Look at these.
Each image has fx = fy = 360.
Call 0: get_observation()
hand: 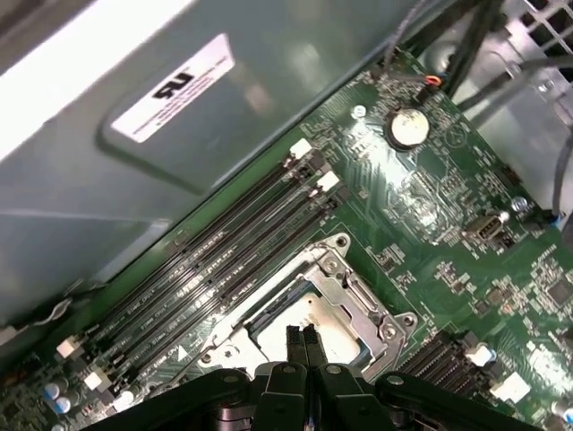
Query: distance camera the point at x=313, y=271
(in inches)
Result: 7.3
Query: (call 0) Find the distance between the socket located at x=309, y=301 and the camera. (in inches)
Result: 7.2
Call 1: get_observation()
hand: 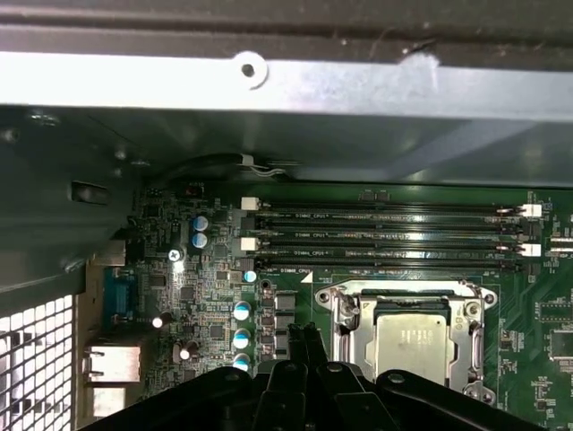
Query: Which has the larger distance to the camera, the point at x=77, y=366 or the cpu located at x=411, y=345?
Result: cpu located at x=411, y=345
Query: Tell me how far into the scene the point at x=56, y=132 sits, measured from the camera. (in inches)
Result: 3.7
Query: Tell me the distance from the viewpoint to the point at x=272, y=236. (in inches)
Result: 7.8
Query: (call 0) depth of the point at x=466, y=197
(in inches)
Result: 7.7
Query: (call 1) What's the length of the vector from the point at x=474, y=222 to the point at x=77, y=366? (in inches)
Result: 8.6
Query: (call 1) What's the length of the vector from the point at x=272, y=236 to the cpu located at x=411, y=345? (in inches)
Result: 3.8
